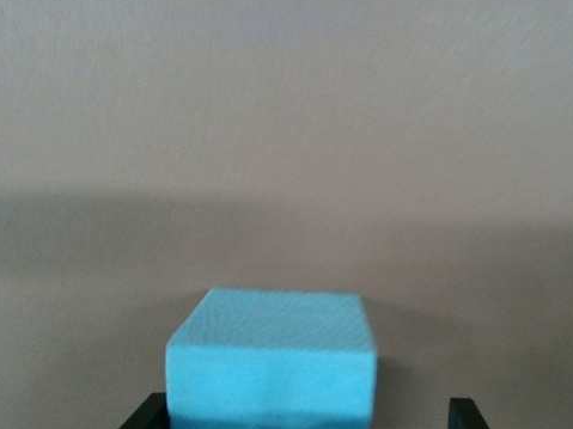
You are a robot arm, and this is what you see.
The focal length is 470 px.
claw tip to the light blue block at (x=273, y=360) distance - 2.0 in
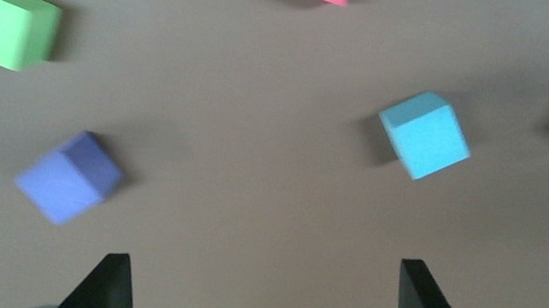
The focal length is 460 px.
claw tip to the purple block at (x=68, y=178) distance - 13.8 in
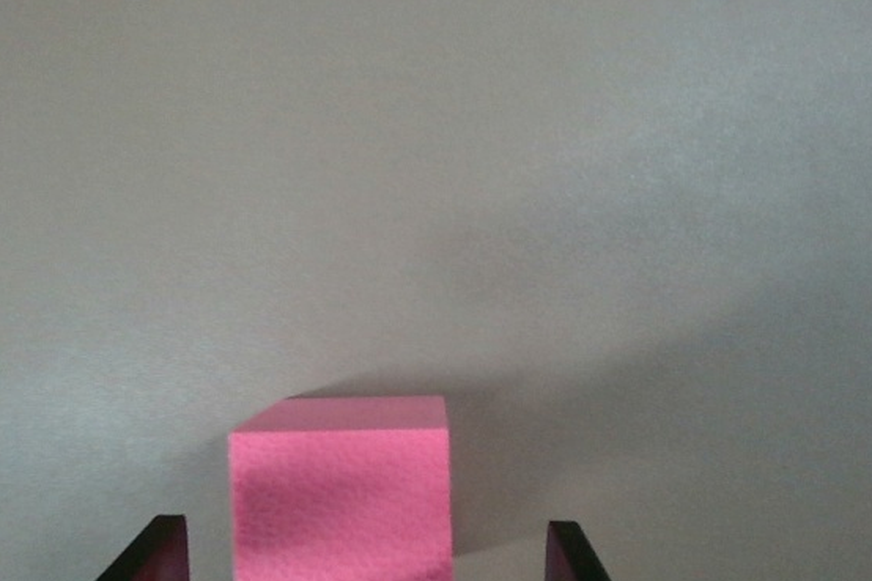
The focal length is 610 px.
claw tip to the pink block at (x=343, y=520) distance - 0.4 in
